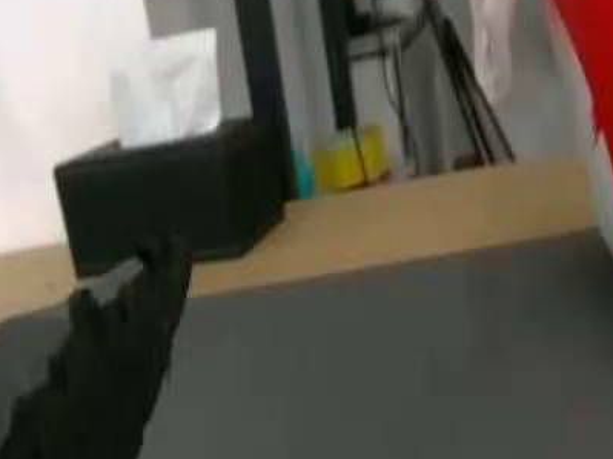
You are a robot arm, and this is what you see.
- Give me the difference in range between pixel x=323, y=300 and pixel x=235, y=389, the first being farther.
a: 0.414 metres b: 0.201 metres c: 0.097 metres d: 0.047 metres
- c
- Compared with pixel x=478, y=138, is pixel x=272, y=287 farther from the camera?
a: Yes b: No
- b
- camera to pixel x=157, y=165 distance pls
a: 0.801 metres b: 0.384 metres c: 1.670 metres d: 0.184 metres
- a
